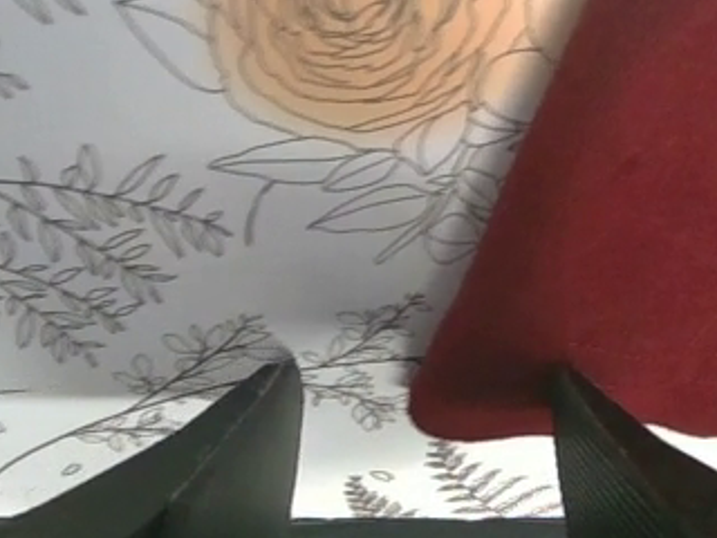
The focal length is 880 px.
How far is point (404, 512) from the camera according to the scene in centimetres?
18.5

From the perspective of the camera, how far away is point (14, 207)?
121 mm

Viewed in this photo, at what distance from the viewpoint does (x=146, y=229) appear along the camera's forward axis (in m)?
0.13

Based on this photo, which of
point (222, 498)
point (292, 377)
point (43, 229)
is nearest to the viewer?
point (222, 498)

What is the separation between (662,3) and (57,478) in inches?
5.11

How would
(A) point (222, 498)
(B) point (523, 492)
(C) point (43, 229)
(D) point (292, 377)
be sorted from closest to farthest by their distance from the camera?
1. (A) point (222, 498)
2. (C) point (43, 229)
3. (D) point (292, 377)
4. (B) point (523, 492)

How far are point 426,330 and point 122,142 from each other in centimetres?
5.9

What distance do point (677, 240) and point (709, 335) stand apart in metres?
0.03

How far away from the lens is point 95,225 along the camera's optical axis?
0.12 m

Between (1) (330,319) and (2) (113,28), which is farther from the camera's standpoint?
(1) (330,319)

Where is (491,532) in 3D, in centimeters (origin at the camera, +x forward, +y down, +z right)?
(19.6, 5.9, 3.0)

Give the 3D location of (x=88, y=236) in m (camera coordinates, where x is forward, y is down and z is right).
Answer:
(0.126, -0.005, -0.037)

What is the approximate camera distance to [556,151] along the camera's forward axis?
0.12 meters

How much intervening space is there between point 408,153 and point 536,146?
1.8cm

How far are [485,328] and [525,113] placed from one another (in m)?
0.04

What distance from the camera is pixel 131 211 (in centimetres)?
12.4

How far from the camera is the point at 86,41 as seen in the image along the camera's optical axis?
10.6 cm

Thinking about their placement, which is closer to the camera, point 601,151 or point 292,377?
point 601,151

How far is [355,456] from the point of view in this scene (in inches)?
6.68

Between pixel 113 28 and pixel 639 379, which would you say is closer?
pixel 113 28

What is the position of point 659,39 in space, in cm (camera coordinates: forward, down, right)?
(10.7, -2.9, 3.8)

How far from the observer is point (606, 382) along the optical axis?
154mm

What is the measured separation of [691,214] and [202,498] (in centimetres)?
8.2
